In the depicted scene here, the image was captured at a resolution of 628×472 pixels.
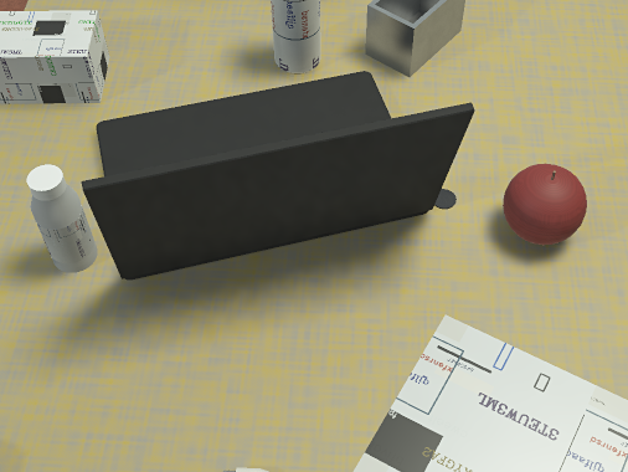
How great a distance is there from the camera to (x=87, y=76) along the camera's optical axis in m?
0.933

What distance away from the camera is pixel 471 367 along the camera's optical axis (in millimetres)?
757

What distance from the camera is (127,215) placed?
69.3 cm

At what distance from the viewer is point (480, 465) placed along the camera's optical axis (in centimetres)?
70.2

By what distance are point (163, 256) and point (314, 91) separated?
280mm

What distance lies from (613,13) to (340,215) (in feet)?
1.601

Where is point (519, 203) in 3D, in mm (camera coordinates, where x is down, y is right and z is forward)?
(-30, 190, 797)

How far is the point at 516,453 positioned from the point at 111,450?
333mm

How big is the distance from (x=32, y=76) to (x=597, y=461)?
67.8 centimetres

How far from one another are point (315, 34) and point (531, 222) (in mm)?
330

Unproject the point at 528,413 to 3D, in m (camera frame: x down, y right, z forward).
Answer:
(0.150, 0.181, 0.729)

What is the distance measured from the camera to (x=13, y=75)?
0.932m

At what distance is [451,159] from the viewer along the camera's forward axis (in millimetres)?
757

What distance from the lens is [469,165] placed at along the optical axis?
901mm

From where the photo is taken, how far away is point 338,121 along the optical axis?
3.040ft

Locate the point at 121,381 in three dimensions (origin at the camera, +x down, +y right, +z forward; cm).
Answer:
(12.6, -16.7, 75.5)

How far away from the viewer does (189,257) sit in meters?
0.806

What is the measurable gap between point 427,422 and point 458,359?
6.8 centimetres
